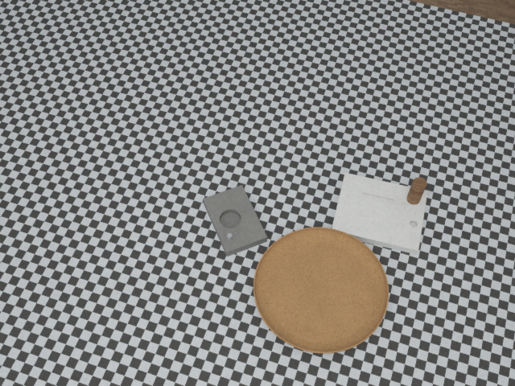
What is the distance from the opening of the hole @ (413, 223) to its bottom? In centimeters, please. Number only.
0.6
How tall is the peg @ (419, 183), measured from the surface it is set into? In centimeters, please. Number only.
3.6
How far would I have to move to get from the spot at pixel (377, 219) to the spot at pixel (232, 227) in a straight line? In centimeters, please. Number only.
17.4
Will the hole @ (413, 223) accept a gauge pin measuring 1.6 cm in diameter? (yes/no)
no
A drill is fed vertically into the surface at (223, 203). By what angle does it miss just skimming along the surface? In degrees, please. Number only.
90
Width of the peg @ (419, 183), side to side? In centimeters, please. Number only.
1.6
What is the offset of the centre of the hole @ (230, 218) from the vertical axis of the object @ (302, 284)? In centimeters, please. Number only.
13.5
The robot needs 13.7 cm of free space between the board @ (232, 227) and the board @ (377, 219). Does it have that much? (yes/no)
no
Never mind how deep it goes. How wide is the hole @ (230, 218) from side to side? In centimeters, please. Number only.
2.6
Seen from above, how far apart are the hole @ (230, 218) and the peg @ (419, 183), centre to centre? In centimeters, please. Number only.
22.3
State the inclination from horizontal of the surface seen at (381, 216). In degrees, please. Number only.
0
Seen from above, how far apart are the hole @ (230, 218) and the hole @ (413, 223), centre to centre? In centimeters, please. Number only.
21.7
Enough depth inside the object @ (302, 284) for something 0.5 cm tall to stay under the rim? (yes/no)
yes
